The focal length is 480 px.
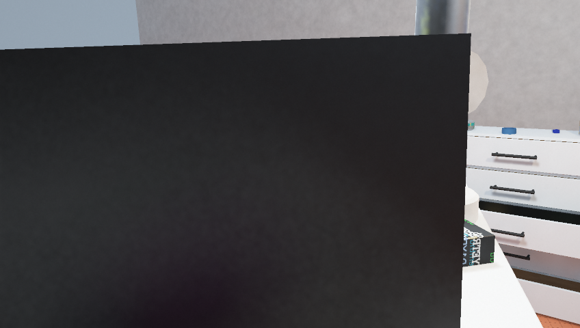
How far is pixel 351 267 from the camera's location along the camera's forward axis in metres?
0.28

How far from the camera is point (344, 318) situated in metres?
0.28

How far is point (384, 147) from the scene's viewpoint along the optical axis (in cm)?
26.7

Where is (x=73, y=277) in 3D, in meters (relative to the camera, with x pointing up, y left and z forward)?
(-0.058, 0.111, 0.245)

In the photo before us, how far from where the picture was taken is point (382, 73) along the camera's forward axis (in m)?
0.26

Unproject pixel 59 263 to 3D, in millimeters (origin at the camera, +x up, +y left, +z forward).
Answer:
(-50, 117, 242)

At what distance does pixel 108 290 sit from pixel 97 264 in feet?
0.05

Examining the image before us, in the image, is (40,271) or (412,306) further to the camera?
(412,306)

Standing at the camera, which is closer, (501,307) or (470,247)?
(501,307)

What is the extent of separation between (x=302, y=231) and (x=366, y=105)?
0.257 feet

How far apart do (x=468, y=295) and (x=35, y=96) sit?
37.1 cm

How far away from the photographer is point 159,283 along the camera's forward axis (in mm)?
255

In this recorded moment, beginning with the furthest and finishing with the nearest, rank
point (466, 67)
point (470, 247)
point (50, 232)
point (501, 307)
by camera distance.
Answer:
point (470, 247), point (501, 307), point (466, 67), point (50, 232)

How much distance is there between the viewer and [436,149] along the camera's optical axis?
27.4 centimetres

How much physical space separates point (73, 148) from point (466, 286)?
0.36m

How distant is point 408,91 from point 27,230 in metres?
0.21

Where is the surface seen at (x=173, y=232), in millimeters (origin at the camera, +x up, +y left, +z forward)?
(-36, 61, 251)

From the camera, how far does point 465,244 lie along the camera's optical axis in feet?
1.55

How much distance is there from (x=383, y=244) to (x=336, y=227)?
1.24 inches

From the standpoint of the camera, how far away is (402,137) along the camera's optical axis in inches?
10.56

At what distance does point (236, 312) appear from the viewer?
268 mm

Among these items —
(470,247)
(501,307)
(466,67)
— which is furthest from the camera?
(470,247)

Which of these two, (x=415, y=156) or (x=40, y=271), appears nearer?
(x=40, y=271)
